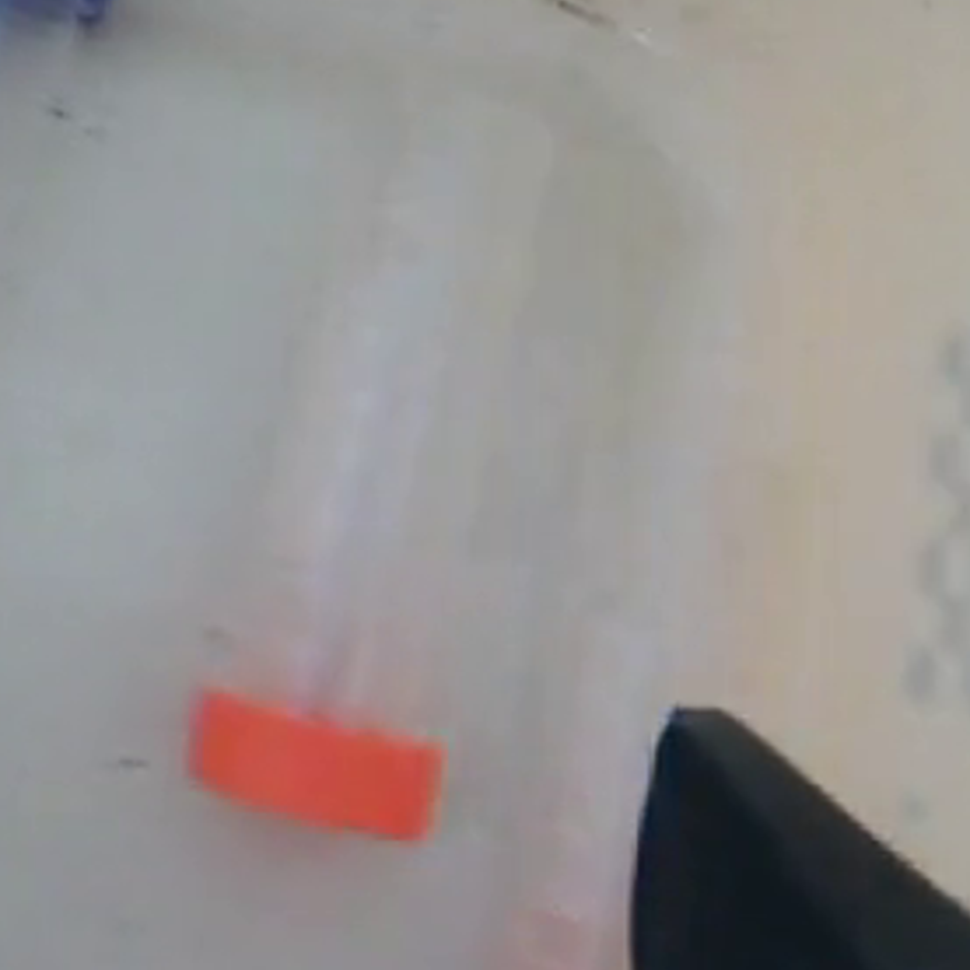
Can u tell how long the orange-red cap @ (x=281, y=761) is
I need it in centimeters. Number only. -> 3.6
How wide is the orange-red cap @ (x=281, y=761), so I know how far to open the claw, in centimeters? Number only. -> 1.4
